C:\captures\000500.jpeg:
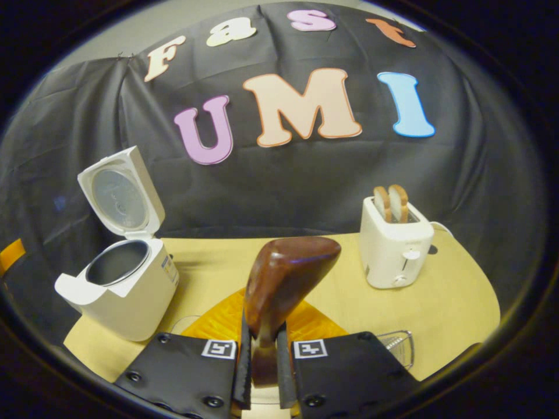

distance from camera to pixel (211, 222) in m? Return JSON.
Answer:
{"result_m": 0.861}
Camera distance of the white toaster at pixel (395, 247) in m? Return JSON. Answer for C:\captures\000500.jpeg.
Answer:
{"result_m": 0.320}
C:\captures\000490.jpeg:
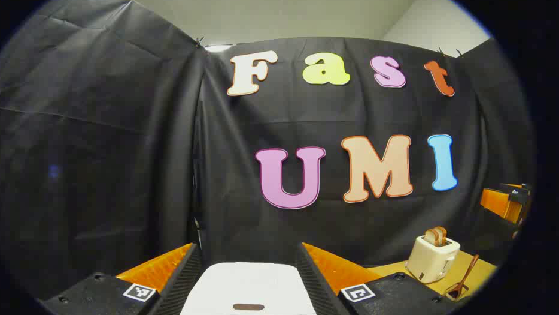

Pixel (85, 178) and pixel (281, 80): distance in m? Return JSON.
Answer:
{"result_m": 0.989}
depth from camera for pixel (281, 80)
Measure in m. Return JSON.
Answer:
{"result_m": 0.950}
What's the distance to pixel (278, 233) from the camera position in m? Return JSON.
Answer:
{"result_m": 0.844}
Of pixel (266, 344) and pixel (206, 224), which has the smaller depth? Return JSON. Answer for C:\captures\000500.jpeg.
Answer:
{"result": "pixel (266, 344)"}
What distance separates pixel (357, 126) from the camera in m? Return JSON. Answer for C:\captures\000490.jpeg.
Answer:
{"result_m": 0.843}
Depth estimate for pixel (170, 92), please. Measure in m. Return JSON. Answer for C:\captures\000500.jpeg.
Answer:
{"result_m": 0.596}
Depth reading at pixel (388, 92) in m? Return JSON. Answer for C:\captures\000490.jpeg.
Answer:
{"result_m": 0.839}
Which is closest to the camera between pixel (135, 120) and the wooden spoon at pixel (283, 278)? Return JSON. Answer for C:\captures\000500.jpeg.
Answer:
{"result": "wooden spoon at pixel (283, 278)"}
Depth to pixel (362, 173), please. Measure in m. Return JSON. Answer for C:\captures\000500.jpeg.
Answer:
{"result_m": 0.649}
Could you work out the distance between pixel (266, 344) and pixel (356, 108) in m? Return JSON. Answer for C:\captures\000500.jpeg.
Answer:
{"result_m": 0.741}
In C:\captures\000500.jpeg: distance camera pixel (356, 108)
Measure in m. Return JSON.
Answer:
{"result_m": 0.544}
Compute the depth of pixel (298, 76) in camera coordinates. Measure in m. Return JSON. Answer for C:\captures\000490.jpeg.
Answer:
{"result_m": 0.934}
